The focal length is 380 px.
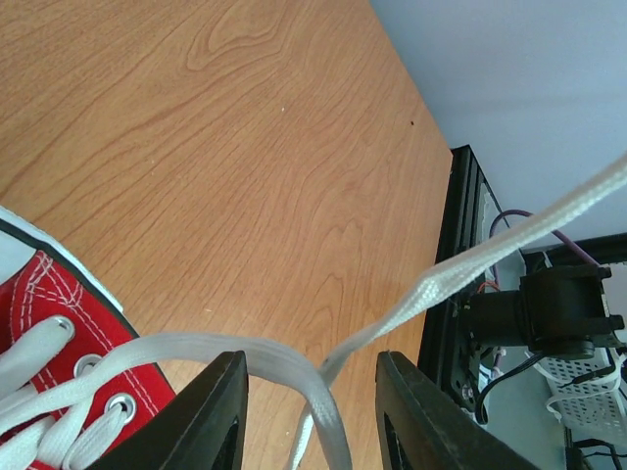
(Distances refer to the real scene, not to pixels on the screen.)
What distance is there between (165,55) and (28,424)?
7.81 inches

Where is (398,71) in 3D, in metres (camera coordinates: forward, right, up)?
(0.490, 0.114, 0.212)

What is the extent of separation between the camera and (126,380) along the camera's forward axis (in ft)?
0.422

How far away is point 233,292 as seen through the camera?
0.739 ft

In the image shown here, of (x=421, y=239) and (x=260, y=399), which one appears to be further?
(x=421, y=239)

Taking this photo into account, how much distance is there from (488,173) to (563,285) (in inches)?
13.08

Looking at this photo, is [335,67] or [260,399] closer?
[260,399]

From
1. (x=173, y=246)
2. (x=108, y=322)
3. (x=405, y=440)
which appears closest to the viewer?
(x=405, y=440)

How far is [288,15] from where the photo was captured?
1.084ft

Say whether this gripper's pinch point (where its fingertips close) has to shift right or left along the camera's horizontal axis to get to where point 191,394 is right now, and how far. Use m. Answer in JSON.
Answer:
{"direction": "left", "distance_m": 0.022}

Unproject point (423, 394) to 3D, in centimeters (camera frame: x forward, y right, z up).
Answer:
(6.8, 2.0, -2.8)

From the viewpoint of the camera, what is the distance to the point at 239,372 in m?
0.087

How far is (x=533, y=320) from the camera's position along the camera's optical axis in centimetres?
38.5

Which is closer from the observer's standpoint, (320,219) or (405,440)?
(405,440)

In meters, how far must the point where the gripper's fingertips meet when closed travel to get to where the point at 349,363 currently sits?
0.209

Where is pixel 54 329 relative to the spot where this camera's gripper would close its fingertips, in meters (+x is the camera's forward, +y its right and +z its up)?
(0.020, -0.078, 0.006)

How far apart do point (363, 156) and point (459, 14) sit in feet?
0.943

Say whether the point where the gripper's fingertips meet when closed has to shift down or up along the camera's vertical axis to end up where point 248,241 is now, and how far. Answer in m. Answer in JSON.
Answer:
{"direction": "up", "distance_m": 0.032}

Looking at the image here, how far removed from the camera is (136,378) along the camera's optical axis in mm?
132

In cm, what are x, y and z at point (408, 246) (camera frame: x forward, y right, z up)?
(40.6, 10.4, -1.0)

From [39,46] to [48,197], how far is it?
72 millimetres

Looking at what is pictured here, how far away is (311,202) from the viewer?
29.9 cm

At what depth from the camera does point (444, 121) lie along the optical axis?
61.4 cm

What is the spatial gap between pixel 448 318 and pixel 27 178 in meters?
0.400

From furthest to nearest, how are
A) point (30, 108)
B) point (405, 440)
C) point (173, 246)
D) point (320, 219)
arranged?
point (320, 219) → point (173, 246) → point (30, 108) → point (405, 440)

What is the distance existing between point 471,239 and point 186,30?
1.502 feet

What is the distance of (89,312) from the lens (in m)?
0.132
